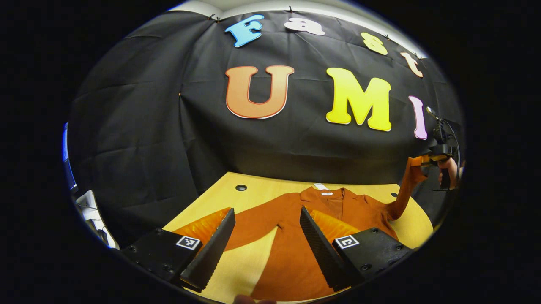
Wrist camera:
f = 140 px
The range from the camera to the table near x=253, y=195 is 54.5 cm.
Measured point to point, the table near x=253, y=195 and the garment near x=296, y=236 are 28.2 cm apart.
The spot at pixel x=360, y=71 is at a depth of 40.1 cm.
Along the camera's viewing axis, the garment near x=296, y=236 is 30.9 cm out.
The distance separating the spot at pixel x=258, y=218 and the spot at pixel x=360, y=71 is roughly 82.3 cm.
